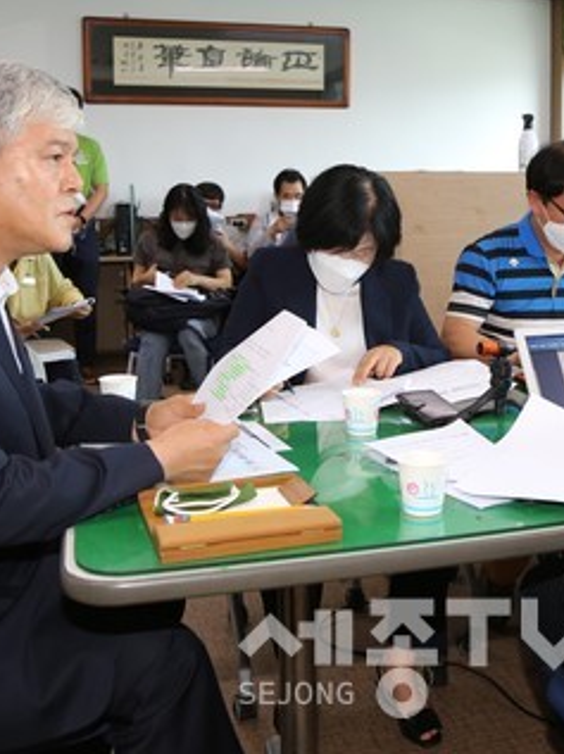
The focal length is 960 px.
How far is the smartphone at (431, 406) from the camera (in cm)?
178.7
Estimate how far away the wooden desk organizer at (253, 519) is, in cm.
117.5
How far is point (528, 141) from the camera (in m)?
3.795
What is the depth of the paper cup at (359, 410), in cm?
169.5
